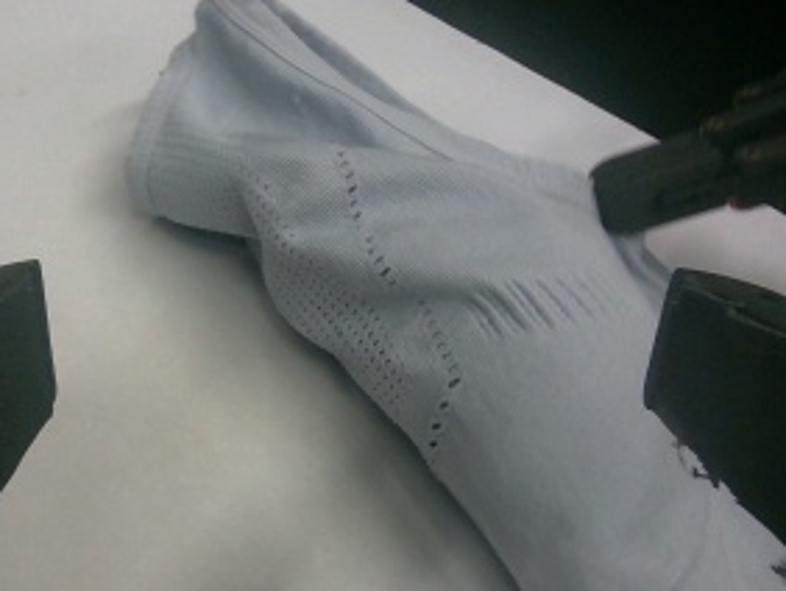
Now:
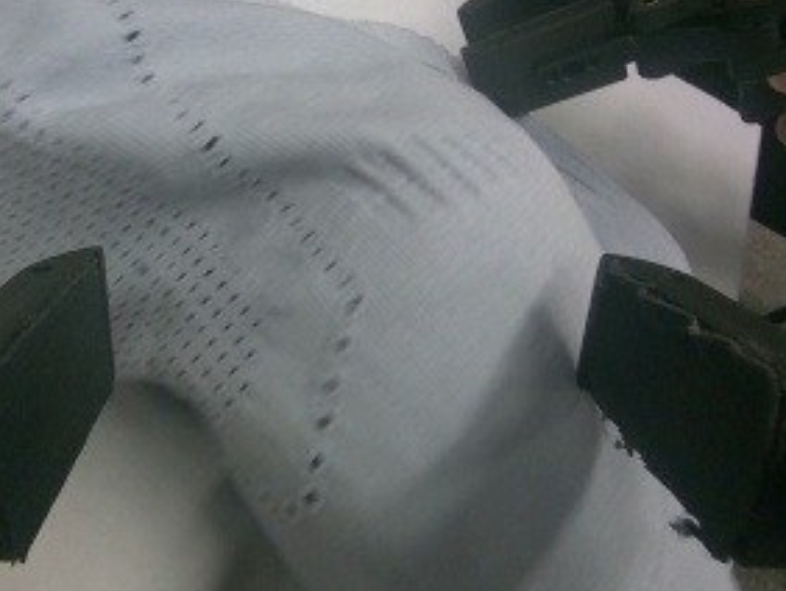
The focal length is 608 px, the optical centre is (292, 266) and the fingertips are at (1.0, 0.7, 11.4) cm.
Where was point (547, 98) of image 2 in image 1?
[664, 217]
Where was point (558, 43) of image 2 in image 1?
[677, 179]
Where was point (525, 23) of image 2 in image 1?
[650, 167]
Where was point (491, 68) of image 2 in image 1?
[619, 194]
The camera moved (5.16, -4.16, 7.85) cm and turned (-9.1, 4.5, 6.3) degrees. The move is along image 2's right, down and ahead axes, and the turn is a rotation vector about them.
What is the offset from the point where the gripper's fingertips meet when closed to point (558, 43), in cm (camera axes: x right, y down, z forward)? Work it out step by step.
Same point in image 1: (677, 179)
Lens distortion: too large to triangulate
Estimated depth: about 16.9 cm
Right of the camera = (x - centre x) * depth / focal length = (558 - 292) * 16.9 / 608 = 7.4 cm
Down from the camera = (y - centre y) * depth / focal length = (43 - 266) * 16.9 / 608 = -6.2 cm
From the fingertips = (right, down, depth) - fingertips = (7.4, -6.2, 16.9) - (1.0, 0.7, 11.4) = (6.4, -6.9, 5.5) cm
Between the fingers? no
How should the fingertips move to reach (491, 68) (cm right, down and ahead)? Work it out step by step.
Same point in image 1: (619, 194)
Lens distortion: small
Without the rotation = (619, 194) rotated by (9.1, -4.5, -6.3) degrees = (555, 65)
Shift in x = 555 - 491 = 64 px
Pixels from centre = 555 - 292 = 263 px
Depth = (focal length * move right - pixels from centre * move ahead) / shift = (608 * 5.16 - 263 * 7.85) / 64 = (3137.28 - 2064.55) / 64 = 1072.73 / 64 = 16.8 cm
Right of the camera = (x - centre x) * depth / focal length = (491 - 292) * 16.8 / 608 = 5.5 cm
Down from the camera = (y - centre y) * depth / focal length = (68 - 266) * 16.8 / 608 = -5.5 cm
From the fingertips = (right, down, depth) - fingertips = (5.5, -5.5, 16.8) - (1.0, 0.7, 11.4) = (4.5, -6.2, 5.4) cm
Between the fingers? no
